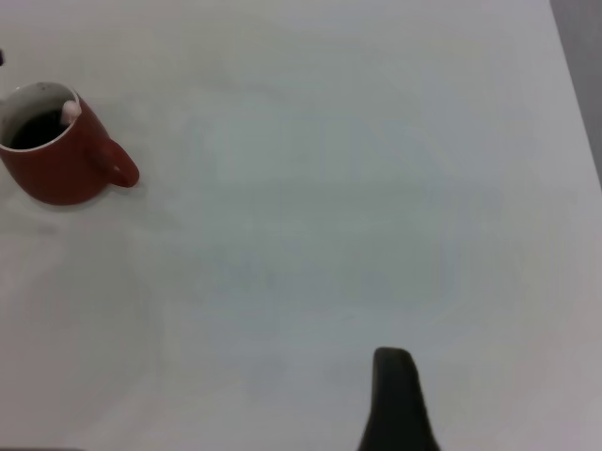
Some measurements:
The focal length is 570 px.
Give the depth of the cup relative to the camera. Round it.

I'd say 52 centimeters.

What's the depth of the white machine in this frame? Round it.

This photo doesn't show any white machine.

